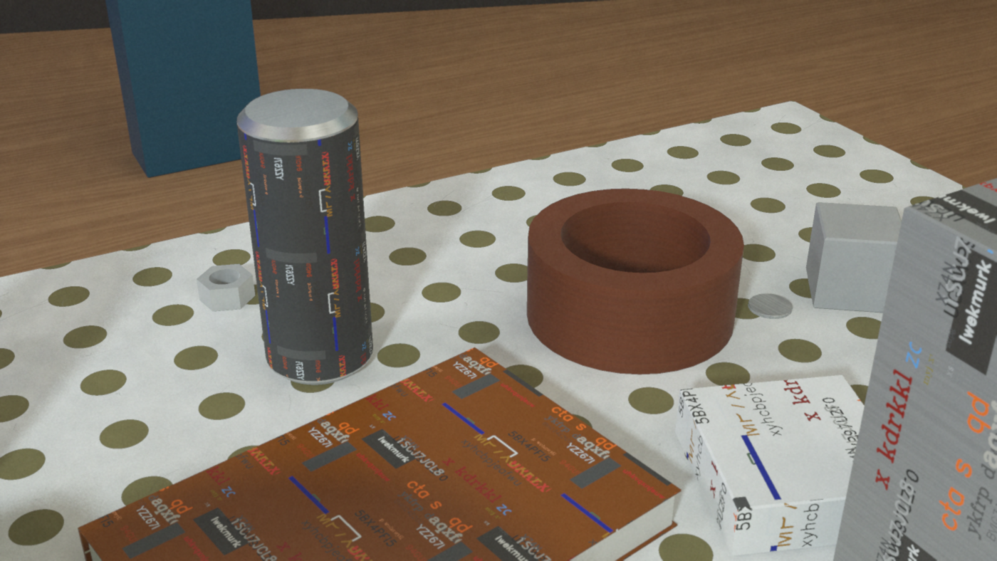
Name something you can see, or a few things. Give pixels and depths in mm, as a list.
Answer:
- coin (770,306): 617 mm

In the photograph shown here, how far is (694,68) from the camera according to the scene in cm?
310.3

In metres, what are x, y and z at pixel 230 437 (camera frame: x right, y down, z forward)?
(-0.121, 0.071, 0.523)

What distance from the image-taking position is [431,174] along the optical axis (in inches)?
99.59

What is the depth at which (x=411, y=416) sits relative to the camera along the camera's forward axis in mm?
504

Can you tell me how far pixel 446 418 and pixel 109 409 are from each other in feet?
0.539

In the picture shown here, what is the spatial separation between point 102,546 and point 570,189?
1.304ft

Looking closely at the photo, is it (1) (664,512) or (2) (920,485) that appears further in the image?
(1) (664,512)

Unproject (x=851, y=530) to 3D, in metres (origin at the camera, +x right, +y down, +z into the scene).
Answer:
(0.126, 0.090, 0.414)

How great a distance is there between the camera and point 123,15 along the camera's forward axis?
232.7 cm

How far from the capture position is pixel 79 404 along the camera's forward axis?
0.544 m

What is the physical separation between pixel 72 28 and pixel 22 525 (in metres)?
3.194

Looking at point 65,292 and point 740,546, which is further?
point 65,292

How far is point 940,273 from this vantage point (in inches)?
13.66

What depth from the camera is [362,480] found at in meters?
0.468

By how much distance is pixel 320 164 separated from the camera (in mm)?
497

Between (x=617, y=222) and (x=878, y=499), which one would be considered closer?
(x=878, y=499)

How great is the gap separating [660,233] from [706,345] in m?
0.081
